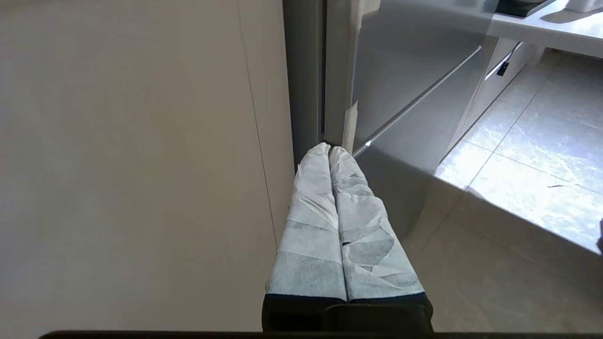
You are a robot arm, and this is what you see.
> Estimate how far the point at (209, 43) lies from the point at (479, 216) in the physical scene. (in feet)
My estimate is 4.2 feet.
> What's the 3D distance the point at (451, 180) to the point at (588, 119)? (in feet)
Roughly 3.0 feet in a straight line.
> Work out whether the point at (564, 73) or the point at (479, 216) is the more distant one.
Farther: the point at (564, 73)
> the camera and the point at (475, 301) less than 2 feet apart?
No.
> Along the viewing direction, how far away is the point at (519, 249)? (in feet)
Looks like 3.8 feet.
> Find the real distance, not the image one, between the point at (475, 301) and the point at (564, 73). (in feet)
I get 5.5 feet.
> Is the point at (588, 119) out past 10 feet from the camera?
No.
